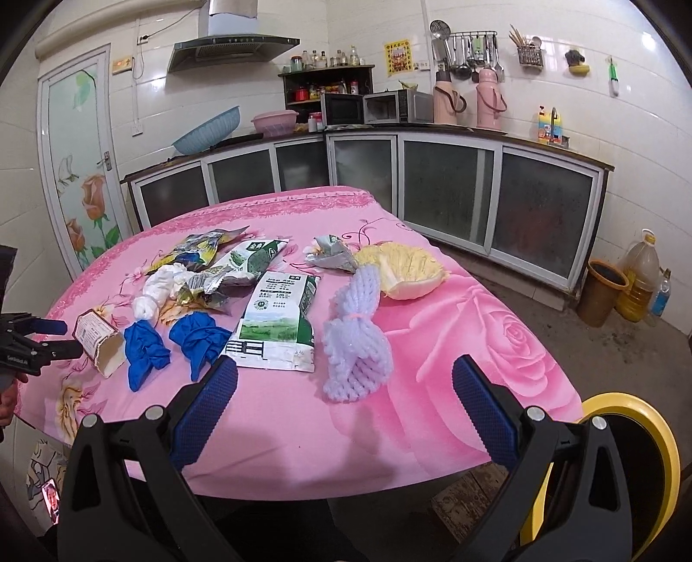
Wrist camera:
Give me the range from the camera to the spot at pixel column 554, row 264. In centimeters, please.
Roughly 96 cm

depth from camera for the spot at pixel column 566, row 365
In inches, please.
Roughly 29 in

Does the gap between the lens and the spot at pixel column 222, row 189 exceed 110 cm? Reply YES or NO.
YES

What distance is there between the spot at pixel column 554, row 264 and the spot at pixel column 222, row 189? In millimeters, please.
Roughly 1876 mm

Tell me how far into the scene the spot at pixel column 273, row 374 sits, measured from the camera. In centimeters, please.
Roughly 21 cm

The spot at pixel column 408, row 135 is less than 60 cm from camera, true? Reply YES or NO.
NO

